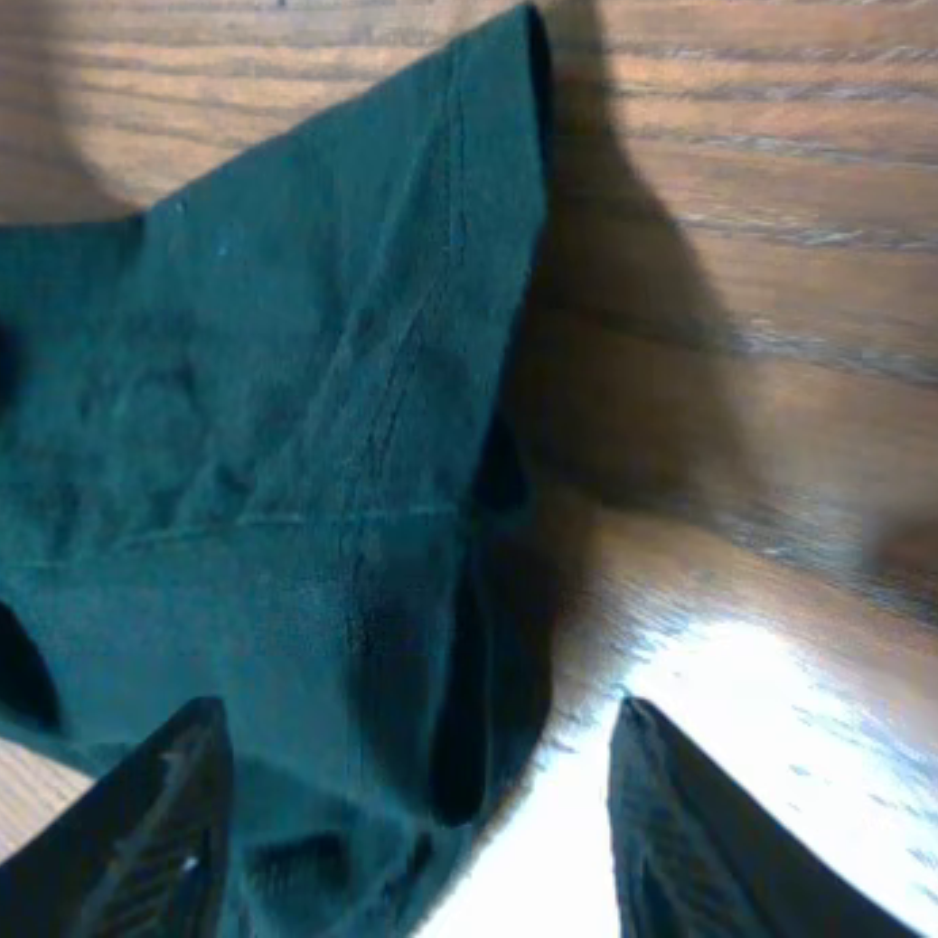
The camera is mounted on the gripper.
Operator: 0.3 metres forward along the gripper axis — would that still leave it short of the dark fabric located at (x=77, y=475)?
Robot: no
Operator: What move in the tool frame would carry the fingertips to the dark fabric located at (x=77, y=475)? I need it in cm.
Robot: 8.0 to the left, 2.0 down, 11.1 forward
